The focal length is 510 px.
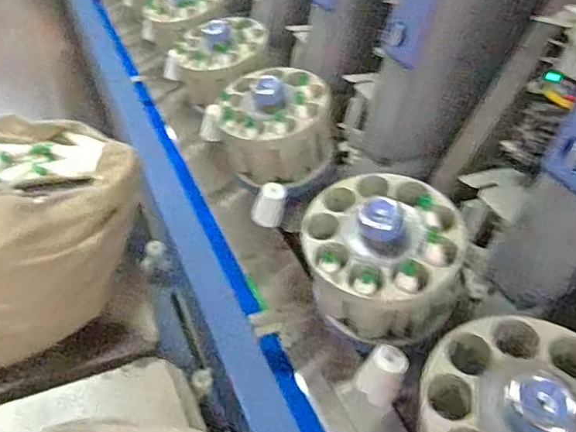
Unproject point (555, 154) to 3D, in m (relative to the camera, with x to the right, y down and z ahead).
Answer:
(0.396, -0.097, 0.801)

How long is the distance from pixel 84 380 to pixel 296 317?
2.188 ft

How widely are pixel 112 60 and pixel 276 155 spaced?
62.30 inches

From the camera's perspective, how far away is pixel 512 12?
1.021 m

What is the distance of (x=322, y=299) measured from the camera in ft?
4.567

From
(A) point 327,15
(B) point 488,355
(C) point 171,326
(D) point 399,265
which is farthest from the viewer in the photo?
(C) point 171,326

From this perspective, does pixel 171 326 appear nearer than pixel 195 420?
No

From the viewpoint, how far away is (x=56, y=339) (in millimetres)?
878

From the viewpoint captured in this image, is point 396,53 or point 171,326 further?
point 171,326

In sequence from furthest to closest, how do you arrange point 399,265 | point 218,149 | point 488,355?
point 218,149 > point 399,265 > point 488,355

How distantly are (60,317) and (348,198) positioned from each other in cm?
54.5

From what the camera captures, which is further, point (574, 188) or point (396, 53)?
point (396, 53)

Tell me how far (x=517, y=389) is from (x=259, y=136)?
2.010ft

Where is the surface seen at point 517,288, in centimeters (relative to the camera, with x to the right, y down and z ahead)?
(39.3, 11.9, 95.5)

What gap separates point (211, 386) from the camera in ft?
4.149

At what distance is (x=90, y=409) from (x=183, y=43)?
88.6cm

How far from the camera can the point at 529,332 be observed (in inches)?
29.09

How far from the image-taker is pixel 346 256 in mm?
826

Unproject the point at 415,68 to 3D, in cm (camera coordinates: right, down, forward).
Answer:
(26.0, -31.0, 105.5)

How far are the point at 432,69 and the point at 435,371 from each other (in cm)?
62.8

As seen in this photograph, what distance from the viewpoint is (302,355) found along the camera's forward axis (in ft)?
4.622

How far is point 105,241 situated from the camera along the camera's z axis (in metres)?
0.883

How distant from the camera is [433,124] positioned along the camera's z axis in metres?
1.160
